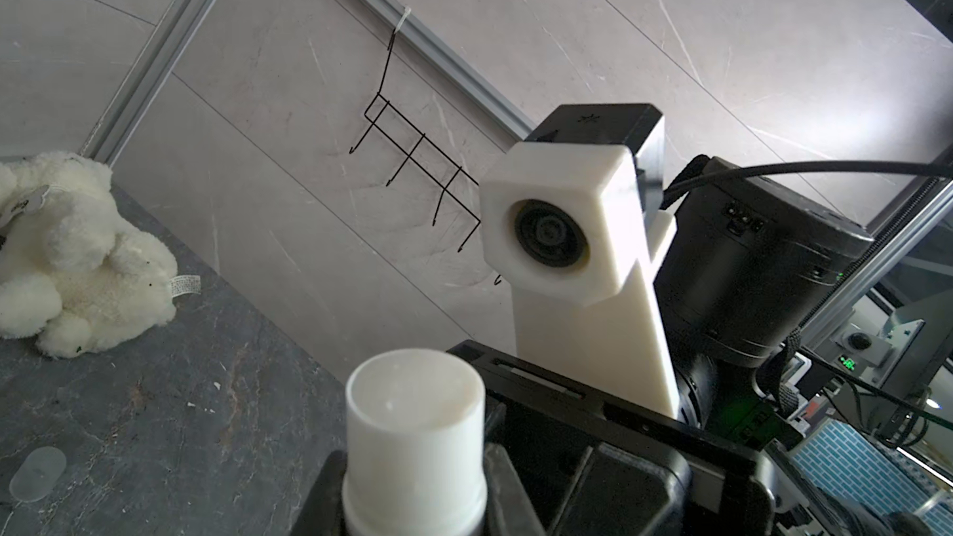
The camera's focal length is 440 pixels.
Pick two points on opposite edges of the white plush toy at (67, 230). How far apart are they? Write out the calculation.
True span ≈ 21.0 cm
Edge pixels: (61, 152), (77, 354)
Span in pixels = √((77 − 61)² + (354 − 152)²) = 203 px
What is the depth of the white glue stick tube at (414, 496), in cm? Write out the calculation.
True span ≈ 2.3 cm
Edge pixels: (342, 496), (486, 496)
Span in pixels = 486 − 342 = 144 px
Distance from the camera = focal length × true span ÷ span in pixels = 440 × 2.3 ÷ 144 = 7.0 cm
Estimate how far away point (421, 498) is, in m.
0.065
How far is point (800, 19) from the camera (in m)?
0.624
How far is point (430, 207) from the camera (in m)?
0.718
